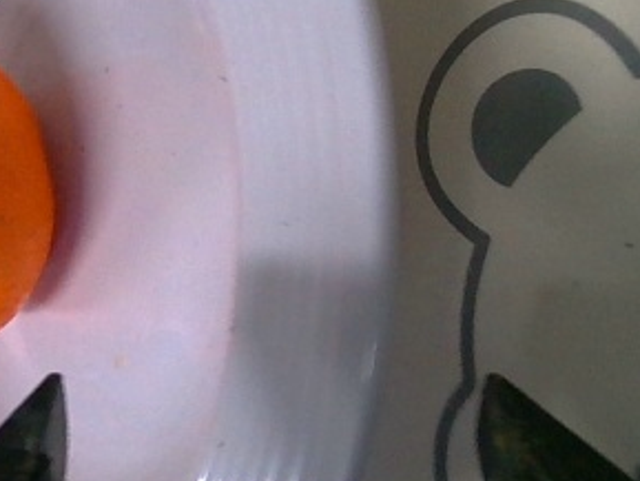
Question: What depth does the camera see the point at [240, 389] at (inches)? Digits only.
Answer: 4.9

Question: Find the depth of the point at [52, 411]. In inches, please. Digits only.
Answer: 3.6

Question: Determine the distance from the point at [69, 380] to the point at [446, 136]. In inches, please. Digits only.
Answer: 4.5

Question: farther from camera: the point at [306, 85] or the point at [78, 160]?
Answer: point at [78, 160]

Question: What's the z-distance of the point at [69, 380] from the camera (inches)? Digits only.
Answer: 8.0

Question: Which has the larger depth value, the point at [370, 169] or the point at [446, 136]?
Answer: point at [446, 136]

